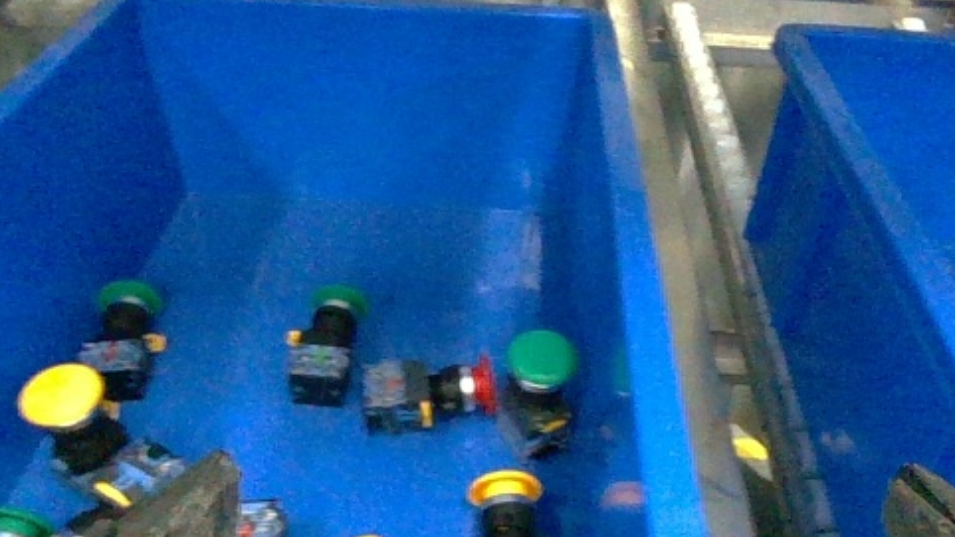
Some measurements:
Looking at the yellow button seen at <62, 395>, how wide is it? A rough figure will do.
Answer: 4cm
How far back from the lens is the yellow button seen at <62, 395>? A rough figure will do.
Answer: 41cm
